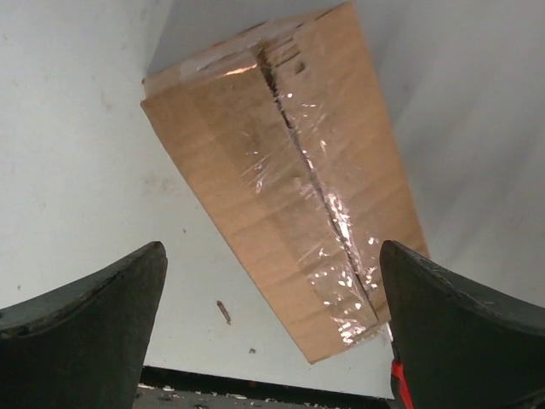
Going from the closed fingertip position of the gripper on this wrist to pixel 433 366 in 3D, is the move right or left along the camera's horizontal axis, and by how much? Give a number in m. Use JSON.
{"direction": "right", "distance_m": 0.044}

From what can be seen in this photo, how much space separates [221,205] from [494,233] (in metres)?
0.374

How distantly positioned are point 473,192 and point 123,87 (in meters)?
0.346

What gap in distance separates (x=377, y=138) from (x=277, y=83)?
0.186 ft

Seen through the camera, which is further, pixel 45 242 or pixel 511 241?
pixel 511 241

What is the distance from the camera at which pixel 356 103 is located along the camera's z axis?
167 millimetres

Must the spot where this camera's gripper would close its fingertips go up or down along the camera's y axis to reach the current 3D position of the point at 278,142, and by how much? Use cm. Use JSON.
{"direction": "up", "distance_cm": 4.6}

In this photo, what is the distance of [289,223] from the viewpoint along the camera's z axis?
17.9 cm

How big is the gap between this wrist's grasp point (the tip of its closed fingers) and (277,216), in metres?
0.030

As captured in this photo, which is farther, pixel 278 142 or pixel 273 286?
pixel 273 286

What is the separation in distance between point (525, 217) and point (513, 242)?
0.033m

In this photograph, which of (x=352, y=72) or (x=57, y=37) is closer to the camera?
(x=352, y=72)

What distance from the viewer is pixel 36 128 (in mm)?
237

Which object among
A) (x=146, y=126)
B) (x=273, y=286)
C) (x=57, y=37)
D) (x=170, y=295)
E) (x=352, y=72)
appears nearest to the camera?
(x=352, y=72)

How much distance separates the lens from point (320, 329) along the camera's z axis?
0.683 ft

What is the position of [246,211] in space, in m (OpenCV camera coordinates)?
(-0.012, 0.003, 0.173)

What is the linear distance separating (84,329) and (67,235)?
0.694 ft

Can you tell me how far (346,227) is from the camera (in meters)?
0.186

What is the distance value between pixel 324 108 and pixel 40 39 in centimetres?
18.2

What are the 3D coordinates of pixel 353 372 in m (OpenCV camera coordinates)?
(0.096, 0.198, 0.427)

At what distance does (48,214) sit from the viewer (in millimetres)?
258

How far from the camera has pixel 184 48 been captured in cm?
24.7

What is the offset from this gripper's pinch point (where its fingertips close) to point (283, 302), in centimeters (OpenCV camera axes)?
(0.6, 3.5, 4.8)

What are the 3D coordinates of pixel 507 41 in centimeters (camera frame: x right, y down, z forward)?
(21.4, -14.8, 32.6)

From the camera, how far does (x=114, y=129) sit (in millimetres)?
252

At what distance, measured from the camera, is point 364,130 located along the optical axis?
17.2cm

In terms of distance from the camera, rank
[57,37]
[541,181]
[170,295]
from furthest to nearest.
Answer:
[541,181] → [170,295] → [57,37]
